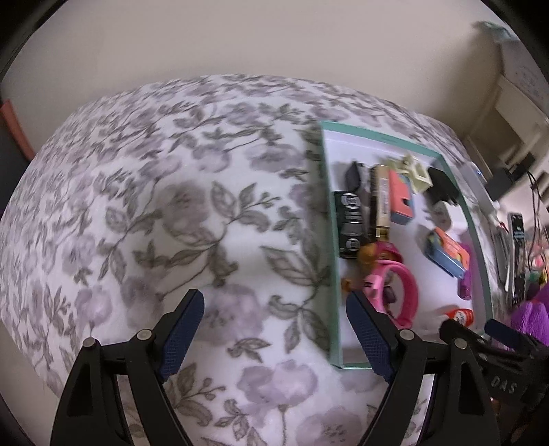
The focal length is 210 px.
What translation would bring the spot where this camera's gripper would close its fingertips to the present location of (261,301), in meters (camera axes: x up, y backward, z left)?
(-0.023, -0.051, 0.010)

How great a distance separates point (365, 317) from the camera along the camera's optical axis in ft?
0.29

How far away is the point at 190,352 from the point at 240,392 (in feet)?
0.18

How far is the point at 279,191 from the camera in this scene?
0.773 feet

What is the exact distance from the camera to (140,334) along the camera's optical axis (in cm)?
6.8

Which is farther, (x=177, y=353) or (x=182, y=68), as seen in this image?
(x=182, y=68)

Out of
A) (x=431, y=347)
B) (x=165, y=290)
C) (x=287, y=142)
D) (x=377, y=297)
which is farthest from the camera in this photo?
(x=287, y=142)

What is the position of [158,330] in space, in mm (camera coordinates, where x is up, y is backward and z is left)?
(-40, -73, 48)

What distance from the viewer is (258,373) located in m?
0.15

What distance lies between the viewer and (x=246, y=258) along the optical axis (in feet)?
0.65

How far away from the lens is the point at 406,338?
0.218 ft

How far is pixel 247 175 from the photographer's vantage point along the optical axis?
245 millimetres

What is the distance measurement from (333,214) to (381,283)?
80mm

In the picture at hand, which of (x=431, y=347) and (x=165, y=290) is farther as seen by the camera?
(x=165, y=290)

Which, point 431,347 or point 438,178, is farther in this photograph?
point 438,178

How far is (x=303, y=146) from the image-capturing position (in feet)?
0.90

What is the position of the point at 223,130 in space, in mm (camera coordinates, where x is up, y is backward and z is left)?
(159, -285, 76)

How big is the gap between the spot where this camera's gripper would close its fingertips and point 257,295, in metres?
0.06

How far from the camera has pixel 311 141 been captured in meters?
0.28

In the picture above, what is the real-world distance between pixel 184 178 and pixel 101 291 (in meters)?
0.17

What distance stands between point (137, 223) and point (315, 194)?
8.34 inches

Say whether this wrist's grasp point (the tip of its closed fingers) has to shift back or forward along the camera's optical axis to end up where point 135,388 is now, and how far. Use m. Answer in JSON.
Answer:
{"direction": "back", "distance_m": 0.088}

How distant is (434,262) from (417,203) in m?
0.09

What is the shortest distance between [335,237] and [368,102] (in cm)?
38.4

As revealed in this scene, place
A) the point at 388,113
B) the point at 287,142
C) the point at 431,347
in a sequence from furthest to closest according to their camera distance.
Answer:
the point at 388,113, the point at 287,142, the point at 431,347

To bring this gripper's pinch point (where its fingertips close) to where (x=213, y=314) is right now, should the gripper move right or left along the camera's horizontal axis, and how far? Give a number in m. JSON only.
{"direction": "left", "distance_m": 0.053}

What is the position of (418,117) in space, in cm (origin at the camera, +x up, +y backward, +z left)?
(29.5, -37.4, -36.2)
